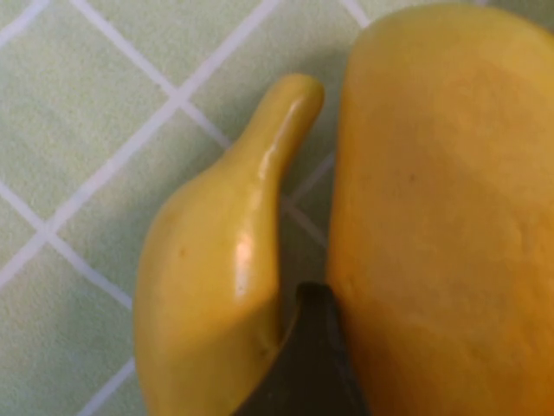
Operator: What's the camera's distance to the point at x=344, y=39, in centimetres? Reply in plain English.
Robot: It's roughly 13.6 centimetres from the lens.
Operator: Distance from camera to the point at x=54, y=47: does it exceed 10 centimetres?
Robot: Yes
Operator: What's the camera's distance to the point at x=459, y=289, in centimetres? Reply in plain English.
Robot: Around 8.9 centimetres.
Operator: How far off is the point at x=268, y=87 from whoever took this picture, in centimetres? Reply in plain English.
Robot: The camera is 13.5 centimetres from the point at x=268, y=87.
Operator: Report the depth value at the point at x=462, y=399. (Unit: centimetres) Reply in plain English.
Robot: Roughly 8.8 centimetres from the viewpoint.
Operator: Please tell me the depth of the point at x=202, y=325 as seen from the camera. (Unit: centimetres) Reply in plain English.
Robot: The point at x=202, y=325 sits about 10.6 centimetres away.
Operator: Report the depth value at the point at x=422, y=376. (Unit: centimetres) Reply in plain English.
Robot: I'd estimate 9.1 centimetres.
